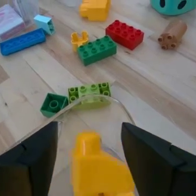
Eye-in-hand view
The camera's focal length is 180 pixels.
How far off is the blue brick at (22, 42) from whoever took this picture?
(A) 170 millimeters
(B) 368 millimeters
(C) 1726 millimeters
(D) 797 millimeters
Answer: (B) 368 millimeters
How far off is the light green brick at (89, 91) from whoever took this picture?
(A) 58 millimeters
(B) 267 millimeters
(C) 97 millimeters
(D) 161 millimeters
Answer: (B) 267 millimeters
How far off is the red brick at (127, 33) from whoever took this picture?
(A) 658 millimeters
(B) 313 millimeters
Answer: (B) 313 millimeters
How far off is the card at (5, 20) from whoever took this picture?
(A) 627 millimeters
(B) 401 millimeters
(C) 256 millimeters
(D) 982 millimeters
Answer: (B) 401 millimeters
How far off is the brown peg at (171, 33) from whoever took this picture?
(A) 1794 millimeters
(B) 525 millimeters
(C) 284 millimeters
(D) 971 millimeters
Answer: (C) 284 millimeters
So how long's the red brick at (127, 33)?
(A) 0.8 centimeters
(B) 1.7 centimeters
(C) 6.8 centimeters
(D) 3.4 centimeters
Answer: (C) 6.8 centimeters
